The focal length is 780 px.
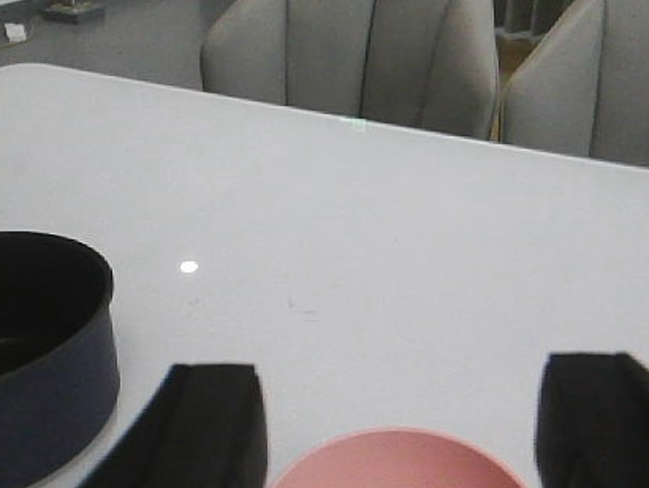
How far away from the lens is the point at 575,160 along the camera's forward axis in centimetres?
85.5

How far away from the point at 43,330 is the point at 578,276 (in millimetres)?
421

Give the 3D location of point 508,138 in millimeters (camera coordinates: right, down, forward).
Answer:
(260, -148, 1080)

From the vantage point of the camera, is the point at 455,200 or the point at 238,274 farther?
the point at 455,200

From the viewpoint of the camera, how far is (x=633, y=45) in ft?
3.479

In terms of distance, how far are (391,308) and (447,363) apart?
3.08 inches

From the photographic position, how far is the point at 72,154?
2.902 ft

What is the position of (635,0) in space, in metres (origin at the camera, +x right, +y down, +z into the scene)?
(0.435, -0.340, 1.054)

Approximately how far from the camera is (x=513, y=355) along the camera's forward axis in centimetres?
56.2

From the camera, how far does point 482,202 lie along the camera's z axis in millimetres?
774

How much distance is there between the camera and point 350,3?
1.237 metres

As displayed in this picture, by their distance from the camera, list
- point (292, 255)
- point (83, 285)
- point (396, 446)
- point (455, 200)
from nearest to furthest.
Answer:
point (396, 446) → point (83, 285) → point (292, 255) → point (455, 200)

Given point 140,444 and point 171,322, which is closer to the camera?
point 140,444

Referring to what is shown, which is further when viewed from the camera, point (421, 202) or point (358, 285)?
point (421, 202)

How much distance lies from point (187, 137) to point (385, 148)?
0.763 ft

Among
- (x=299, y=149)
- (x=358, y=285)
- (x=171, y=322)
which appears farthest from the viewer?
(x=299, y=149)

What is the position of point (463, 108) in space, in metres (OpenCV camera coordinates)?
(0.200, -0.195, 1.107)

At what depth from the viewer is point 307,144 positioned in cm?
90.2

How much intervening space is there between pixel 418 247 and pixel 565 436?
1.970ft

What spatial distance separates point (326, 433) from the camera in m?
0.498

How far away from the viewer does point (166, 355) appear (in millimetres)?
569

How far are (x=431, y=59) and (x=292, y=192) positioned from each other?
47.9 centimetres

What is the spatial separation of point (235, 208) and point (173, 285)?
14.2 centimetres
